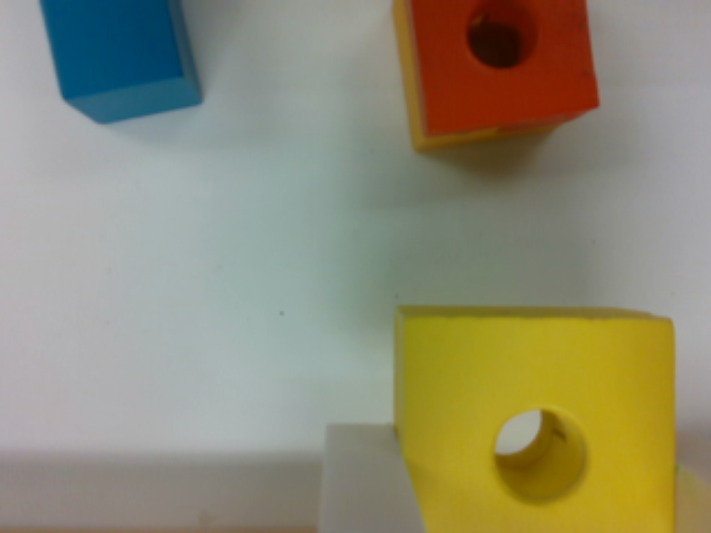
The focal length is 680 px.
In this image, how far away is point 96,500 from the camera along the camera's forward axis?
0.621 feet

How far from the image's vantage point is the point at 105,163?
18.6cm

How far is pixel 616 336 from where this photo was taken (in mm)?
114

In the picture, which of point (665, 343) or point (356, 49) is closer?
point (665, 343)

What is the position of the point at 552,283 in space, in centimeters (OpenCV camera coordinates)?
(5.5, 0.5, 19.2)

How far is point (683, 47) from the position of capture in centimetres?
19.0

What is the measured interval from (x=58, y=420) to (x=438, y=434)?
122 mm

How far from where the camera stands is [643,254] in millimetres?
192

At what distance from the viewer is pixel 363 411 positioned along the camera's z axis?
0.191 meters

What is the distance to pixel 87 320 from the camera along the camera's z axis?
0.188 meters

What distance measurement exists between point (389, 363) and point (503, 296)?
37mm

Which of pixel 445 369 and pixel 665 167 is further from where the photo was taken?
pixel 665 167

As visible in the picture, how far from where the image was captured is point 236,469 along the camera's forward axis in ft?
0.625

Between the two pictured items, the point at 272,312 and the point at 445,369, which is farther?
the point at 272,312

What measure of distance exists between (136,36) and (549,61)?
96 millimetres

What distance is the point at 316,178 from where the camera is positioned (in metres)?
0.188

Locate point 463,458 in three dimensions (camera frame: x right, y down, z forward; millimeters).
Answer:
(17, 32, 113)

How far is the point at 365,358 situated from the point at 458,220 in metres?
0.047

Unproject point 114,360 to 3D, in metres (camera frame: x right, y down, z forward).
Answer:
(-0.067, 0.026, 0.188)
